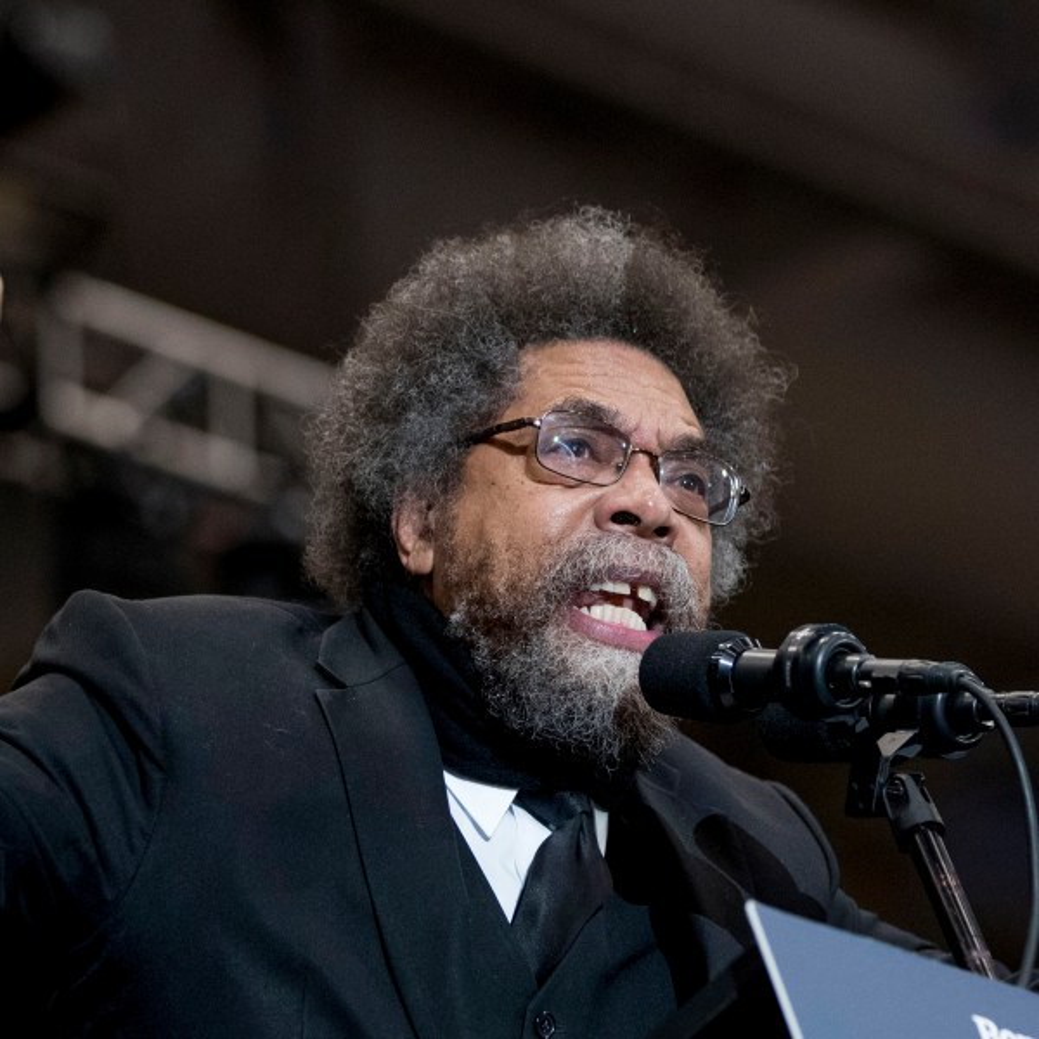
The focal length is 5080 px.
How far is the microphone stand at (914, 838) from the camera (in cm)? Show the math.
Opposite edges: (890, 731), (973, 973)
True span ~ 13.2 cm
Span in the image = sqrt((973 - 890)**2 + (973 - 731)**2) = 256 px
Depth = focal length * true span / span in the image = 5080 * 13.2 / 256 = 261.9 cm
